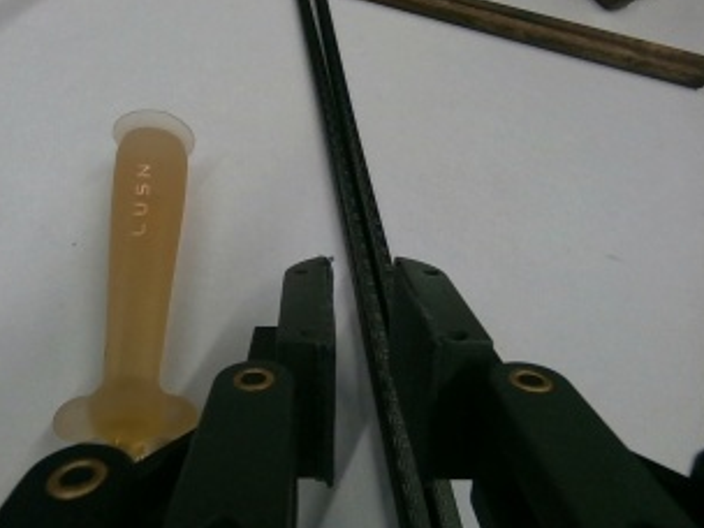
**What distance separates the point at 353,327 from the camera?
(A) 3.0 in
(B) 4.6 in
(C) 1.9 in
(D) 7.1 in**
B

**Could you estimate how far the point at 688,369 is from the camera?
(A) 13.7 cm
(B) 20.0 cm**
A

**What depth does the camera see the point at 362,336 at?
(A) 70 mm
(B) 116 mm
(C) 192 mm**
B

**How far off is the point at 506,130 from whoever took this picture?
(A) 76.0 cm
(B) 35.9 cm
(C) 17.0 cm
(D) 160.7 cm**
C

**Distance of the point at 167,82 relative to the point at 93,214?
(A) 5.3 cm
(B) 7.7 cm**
A

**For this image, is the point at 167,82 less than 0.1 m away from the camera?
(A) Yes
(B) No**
B

